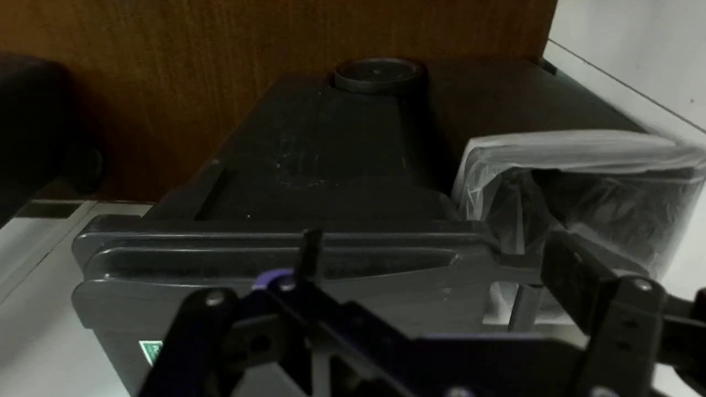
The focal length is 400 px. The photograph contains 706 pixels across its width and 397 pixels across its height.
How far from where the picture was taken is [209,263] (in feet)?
1.64

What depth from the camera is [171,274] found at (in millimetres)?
493

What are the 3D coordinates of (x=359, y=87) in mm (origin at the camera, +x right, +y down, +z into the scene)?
(10, -322, 1153)

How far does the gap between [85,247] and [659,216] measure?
2.980ft

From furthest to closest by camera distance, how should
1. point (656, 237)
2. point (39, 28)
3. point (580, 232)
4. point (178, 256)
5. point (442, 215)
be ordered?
point (39, 28) → point (580, 232) → point (656, 237) → point (442, 215) → point (178, 256)

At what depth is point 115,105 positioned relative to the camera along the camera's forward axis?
154.7 cm

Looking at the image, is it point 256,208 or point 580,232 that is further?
point 580,232

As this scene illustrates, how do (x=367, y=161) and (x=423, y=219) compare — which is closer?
(x=423, y=219)

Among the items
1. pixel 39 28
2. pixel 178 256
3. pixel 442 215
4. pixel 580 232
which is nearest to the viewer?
pixel 178 256

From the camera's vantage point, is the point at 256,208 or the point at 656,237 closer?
the point at 256,208

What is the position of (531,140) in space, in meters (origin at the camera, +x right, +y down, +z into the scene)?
(0.288, -0.098, 0.666)

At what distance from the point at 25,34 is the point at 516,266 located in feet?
5.83

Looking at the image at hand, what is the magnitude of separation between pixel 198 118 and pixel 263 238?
48.07 inches

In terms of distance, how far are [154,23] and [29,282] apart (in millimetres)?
933

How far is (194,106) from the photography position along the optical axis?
1535 mm

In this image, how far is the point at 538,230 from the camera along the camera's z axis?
2.969ft

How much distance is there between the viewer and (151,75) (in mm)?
1480

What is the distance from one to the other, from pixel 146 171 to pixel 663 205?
5.659 ft

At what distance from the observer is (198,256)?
497mm

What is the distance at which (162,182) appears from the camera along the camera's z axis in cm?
171.7

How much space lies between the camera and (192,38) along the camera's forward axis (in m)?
1.40

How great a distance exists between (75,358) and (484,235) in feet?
3.47

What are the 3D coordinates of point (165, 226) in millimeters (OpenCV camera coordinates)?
(-247, 34, 524)
